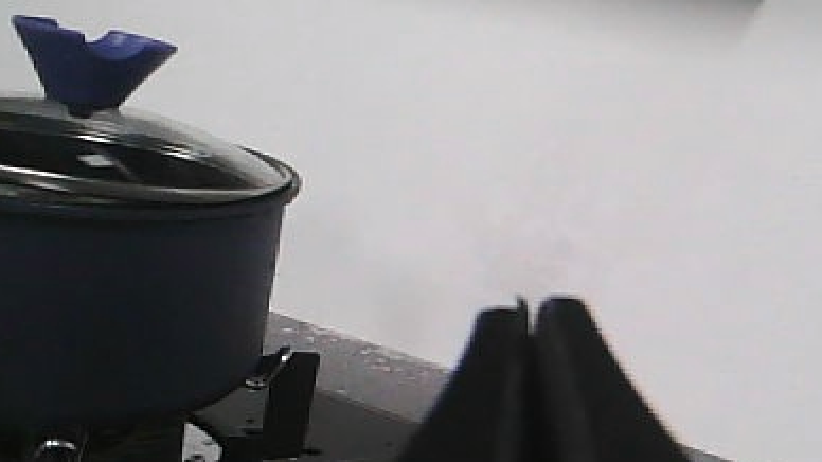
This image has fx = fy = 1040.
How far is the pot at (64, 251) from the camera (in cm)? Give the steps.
Real size ≈ 14.5 cm
Edges: (77, 32), (77, 427)
Size in pixels = 427 - 32 = 395 px
Distance = focal length × real size / size in pixels = 1040 × 14.5 / 395 = 38.2 cm
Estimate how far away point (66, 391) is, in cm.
36.3
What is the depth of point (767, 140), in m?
0.583
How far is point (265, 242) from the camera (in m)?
0.421
